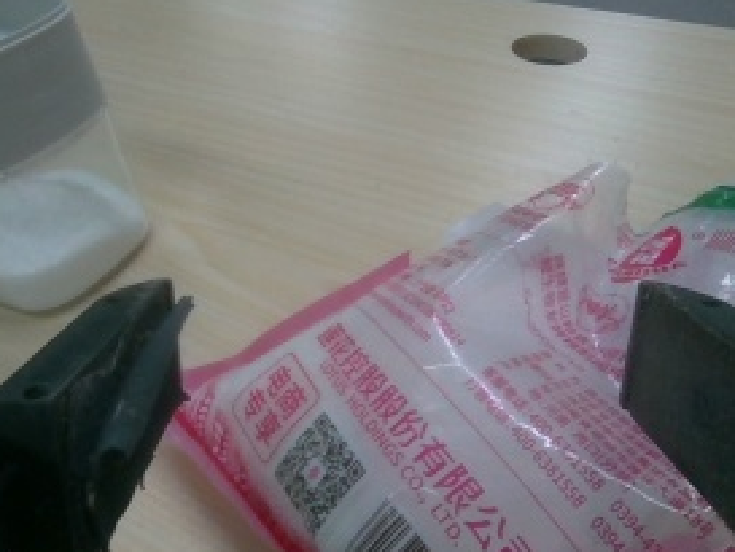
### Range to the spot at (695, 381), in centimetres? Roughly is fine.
8 centimetres

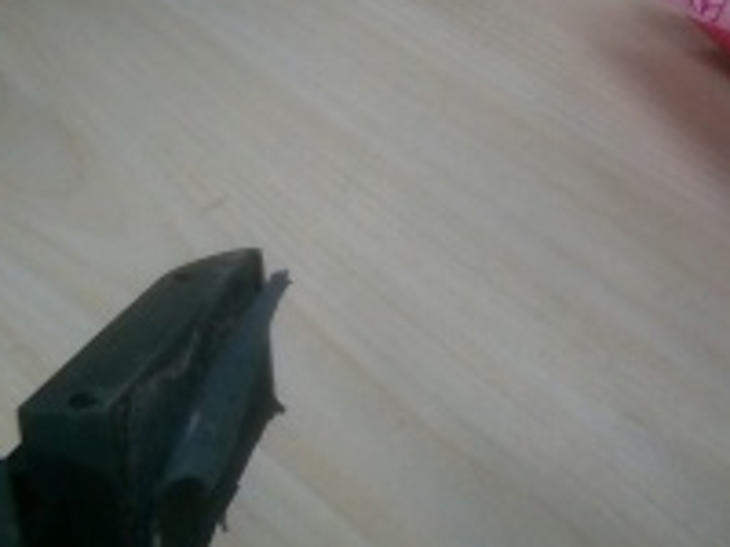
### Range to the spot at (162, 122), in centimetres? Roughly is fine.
19 centimetres

